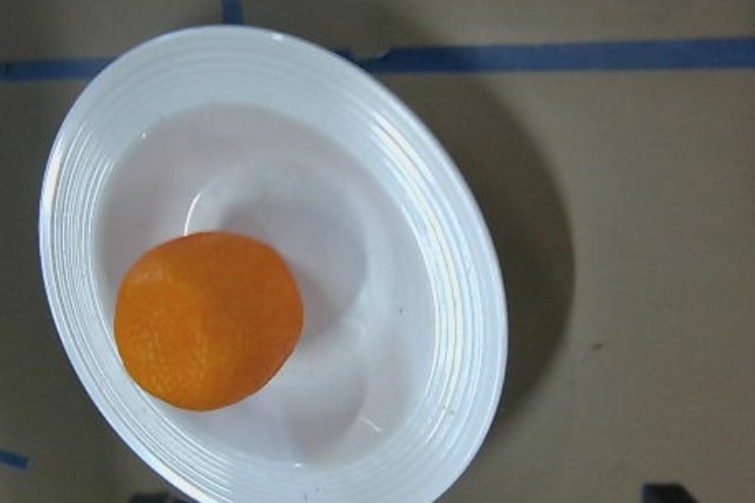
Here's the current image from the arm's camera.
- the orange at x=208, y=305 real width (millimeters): 76
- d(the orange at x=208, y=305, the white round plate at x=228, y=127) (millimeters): 74
